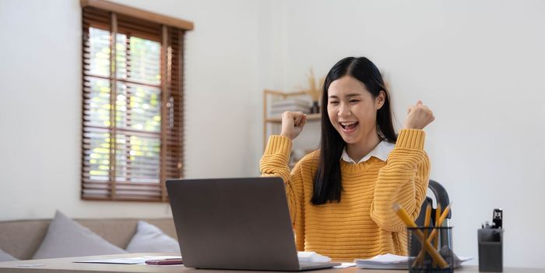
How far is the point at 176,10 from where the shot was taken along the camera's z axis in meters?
4.98

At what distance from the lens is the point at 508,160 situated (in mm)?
4289

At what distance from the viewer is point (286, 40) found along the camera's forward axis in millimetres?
5414

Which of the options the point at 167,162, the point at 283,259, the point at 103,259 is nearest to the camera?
the point at 283,259

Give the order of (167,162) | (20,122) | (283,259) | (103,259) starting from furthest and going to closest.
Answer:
(167,162), (20,122), (103,259), (283,259)

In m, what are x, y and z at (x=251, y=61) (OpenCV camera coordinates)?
(-0.15, -0.56, 5.52)

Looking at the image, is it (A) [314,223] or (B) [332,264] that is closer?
(B) [332,264]

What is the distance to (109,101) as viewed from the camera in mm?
4531

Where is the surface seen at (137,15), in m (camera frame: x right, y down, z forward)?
(-0.85, -0.76, 4.66)

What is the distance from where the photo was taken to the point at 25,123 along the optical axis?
414 centimetres

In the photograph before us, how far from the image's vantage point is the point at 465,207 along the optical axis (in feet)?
14.6

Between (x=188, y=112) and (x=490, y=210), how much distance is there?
207 centimetres

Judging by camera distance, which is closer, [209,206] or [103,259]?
[209,206]

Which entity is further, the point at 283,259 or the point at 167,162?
the point at 167,162

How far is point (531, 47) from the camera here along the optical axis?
4.22 m

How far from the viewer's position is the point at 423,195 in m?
2.03

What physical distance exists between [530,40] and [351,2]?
132 centimetres

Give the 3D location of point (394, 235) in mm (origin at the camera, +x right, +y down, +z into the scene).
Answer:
(340, 275, 2061)

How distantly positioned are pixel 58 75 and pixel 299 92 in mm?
1687

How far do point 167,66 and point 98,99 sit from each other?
608 millimetres

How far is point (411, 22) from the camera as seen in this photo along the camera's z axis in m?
4.75

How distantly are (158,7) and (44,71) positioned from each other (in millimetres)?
957

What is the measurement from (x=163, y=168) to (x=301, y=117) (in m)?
2.65
